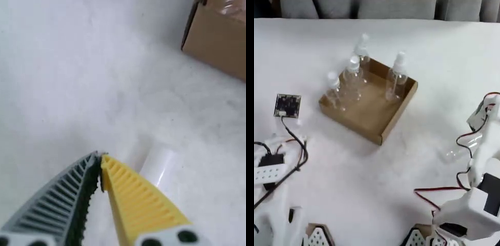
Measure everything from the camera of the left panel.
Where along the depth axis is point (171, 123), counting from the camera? 17.2 cm
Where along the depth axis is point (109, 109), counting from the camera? 17.8 cm
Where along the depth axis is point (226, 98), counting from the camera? 16.8 cm
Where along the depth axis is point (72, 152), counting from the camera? 17.7 cm
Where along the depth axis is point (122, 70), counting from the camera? 18.5 cm
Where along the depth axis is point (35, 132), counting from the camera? 18.8 cm
